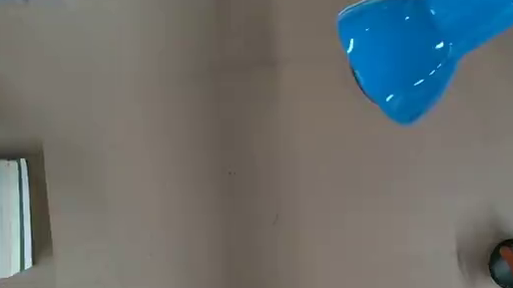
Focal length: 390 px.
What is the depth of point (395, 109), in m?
0.301
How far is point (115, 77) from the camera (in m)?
0.589
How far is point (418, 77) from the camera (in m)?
0.292
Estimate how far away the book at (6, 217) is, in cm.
56.2
